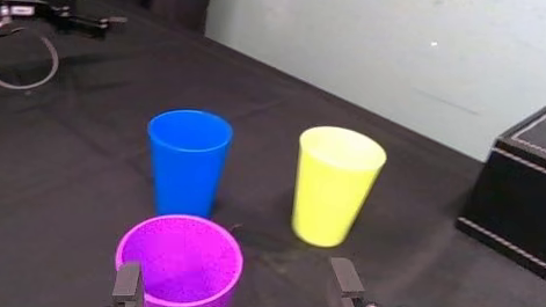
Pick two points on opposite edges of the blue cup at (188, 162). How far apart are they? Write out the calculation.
Physical size ≈ 5.7 cm
Opposite edges: (150, 160), (224, 164)
Size in the image = √((224 − 150)² + (164 − 160)²) = 74 px
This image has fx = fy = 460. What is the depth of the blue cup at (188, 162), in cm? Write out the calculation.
Distance = focal length × physical size ÷ size in the image = 460 × 5.7 ÷ 74 = 35.4 cm
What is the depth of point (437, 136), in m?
0.805
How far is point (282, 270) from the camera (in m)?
0.342
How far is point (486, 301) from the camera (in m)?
0.335
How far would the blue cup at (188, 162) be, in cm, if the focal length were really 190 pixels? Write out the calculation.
Distance = focal length × physical size ÷ size in the image = 190 × 5.7 ÷ 74 = 14.6 cm
